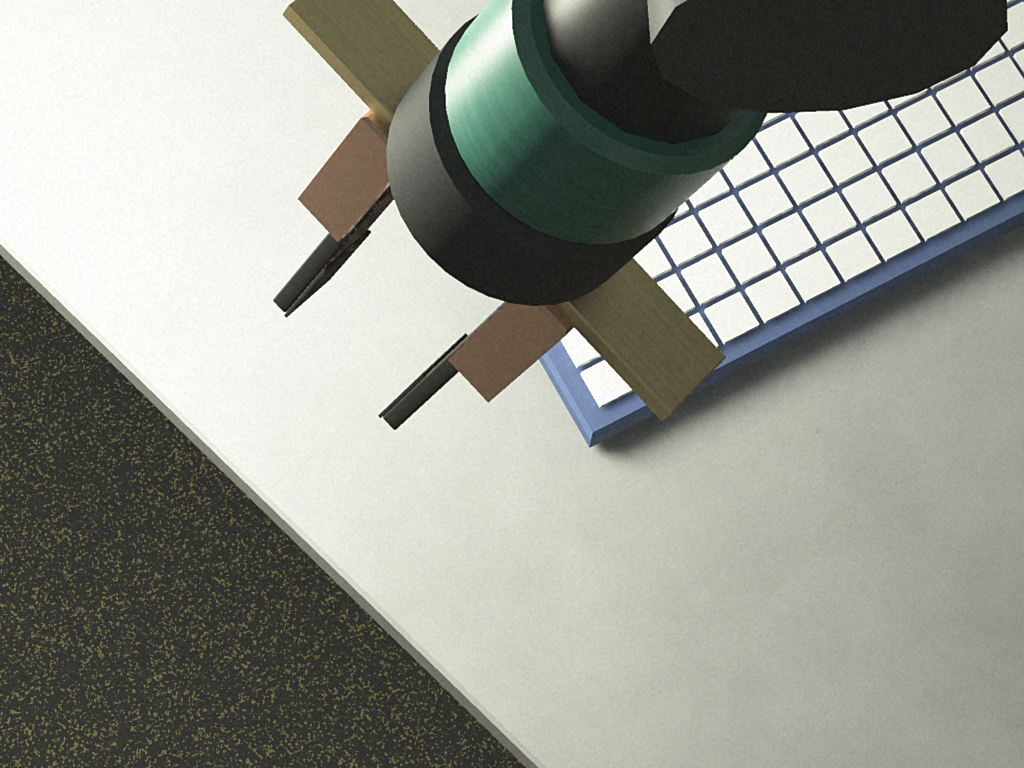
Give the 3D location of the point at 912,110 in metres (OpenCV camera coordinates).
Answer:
(0.166, -0.113, 1.019)

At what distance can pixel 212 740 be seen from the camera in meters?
1.855

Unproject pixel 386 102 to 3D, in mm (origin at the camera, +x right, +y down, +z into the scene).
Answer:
(-30, -67, 589)

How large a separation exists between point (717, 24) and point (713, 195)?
558mm

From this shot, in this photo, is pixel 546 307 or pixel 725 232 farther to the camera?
pixel 725 232

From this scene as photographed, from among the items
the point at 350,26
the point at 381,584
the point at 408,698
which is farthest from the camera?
the point at 408,698

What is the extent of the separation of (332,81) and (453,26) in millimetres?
57

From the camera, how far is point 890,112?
3.353ft

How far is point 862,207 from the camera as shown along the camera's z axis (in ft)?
3.296

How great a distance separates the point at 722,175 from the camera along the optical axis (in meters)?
1.012

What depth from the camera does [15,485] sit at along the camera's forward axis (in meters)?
1.917

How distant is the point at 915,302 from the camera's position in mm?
1012

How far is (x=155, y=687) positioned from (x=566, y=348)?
0.961 metres

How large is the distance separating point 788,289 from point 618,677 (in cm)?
17.1

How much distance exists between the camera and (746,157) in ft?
3.318

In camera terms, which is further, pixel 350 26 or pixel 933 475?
pixel 933 475

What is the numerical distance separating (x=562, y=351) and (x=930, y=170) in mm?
172

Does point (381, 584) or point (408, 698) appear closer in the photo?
point (381, 584)

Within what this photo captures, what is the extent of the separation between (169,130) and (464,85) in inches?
20.11

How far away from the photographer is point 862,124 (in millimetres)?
1020

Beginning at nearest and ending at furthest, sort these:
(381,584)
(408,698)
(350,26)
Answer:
(350,26) → (381,584) → (408,698)

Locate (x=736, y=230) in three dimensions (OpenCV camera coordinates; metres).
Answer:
(0.091, -0.062, 1.001)

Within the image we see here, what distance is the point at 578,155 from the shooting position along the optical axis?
1.705ft
